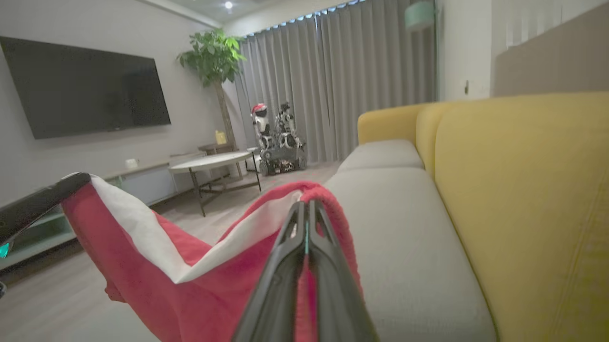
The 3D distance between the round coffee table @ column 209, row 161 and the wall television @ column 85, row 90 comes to 4 feet.
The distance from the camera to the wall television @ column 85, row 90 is 6 feet.
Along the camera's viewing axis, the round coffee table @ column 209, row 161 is 7 feet out.
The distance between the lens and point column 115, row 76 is 7 feet.
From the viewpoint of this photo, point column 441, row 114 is 4 feet away.
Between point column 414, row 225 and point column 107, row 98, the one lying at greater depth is point column 107, row 98.
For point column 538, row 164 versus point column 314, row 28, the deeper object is point column 314, row 28.
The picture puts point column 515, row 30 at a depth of 4 feet.
